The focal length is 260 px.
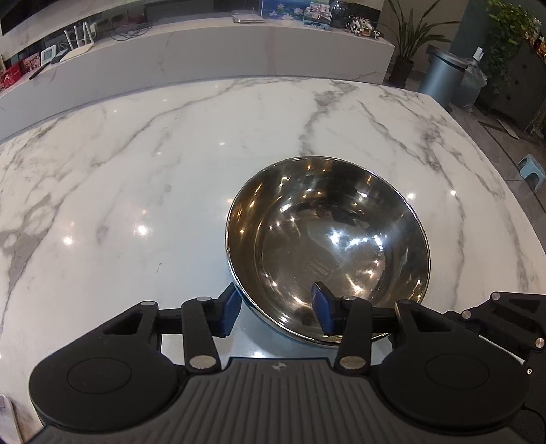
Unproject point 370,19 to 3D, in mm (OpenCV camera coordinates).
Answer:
(570, -1277, 1101)

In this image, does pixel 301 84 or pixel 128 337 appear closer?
pixel 128 337

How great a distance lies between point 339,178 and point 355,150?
13.8 centimetres

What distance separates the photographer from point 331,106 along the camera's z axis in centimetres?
35.3

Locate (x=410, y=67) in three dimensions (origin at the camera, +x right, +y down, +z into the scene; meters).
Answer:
(0.855, -1.032, 1.240)

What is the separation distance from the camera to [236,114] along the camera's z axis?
31.1 centimetres

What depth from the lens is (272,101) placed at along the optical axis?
340mm

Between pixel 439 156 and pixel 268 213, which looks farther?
pixel 439 156

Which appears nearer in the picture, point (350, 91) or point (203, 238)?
point (203, 238)

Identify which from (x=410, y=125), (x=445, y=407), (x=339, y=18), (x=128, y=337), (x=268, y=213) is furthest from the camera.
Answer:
(x=339, y=18)

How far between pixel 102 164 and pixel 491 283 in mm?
482

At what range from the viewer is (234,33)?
94.7cm

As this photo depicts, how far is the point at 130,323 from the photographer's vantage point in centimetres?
7.7

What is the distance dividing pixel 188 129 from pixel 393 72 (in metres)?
1.616

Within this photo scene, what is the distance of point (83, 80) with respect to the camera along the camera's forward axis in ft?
2.776

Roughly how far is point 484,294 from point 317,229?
217mm

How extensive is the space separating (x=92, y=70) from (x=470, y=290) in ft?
5.065

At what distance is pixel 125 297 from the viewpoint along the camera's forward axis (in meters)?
0.172

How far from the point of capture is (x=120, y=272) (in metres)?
0.182

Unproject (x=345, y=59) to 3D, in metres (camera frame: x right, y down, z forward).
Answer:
(0.380, -0.940, 1.171)

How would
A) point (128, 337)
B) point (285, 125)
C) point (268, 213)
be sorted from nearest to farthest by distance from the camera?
1. point (128, 337)
2. point (268, 213)
3. point (285, 125)

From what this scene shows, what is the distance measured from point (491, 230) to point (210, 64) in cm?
130.5

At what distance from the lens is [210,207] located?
8.96 inches
